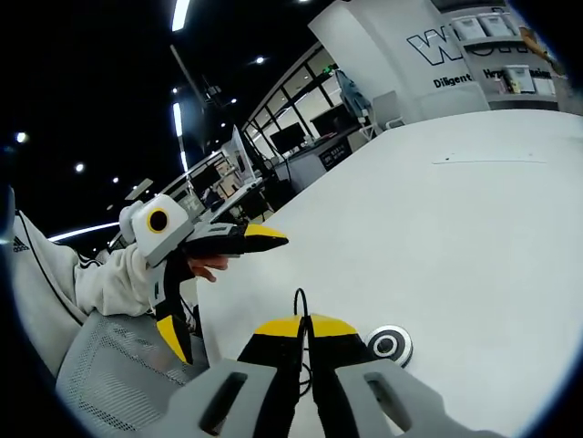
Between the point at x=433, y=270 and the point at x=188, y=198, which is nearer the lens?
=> The point at x=433, y=270 is closer to the camera.
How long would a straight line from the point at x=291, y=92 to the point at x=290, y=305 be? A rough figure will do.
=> Close to 4.6 m.
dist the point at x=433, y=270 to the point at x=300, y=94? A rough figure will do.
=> Roughly 4.4 m.
